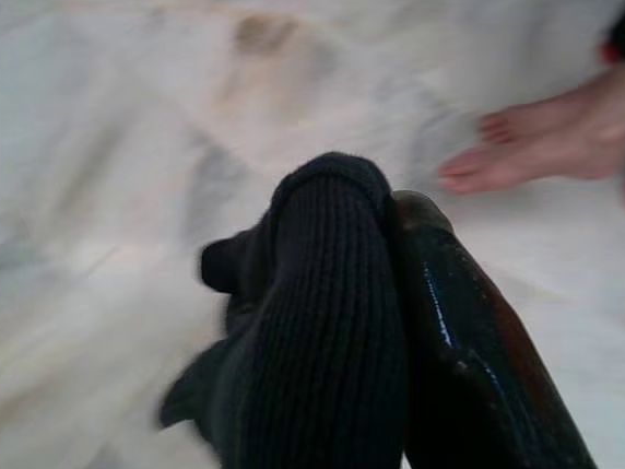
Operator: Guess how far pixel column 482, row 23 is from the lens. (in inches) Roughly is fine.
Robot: 32 inches.
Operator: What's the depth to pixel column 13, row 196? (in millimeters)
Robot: 738 millimeters.
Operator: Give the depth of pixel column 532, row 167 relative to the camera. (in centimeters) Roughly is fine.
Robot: 59 centimeters.
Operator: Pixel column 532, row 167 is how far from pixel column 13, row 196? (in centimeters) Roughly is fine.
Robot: 81 centimeters.
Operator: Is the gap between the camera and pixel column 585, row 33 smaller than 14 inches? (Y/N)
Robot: N.
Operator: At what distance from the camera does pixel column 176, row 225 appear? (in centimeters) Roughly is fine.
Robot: 72 centimeters.
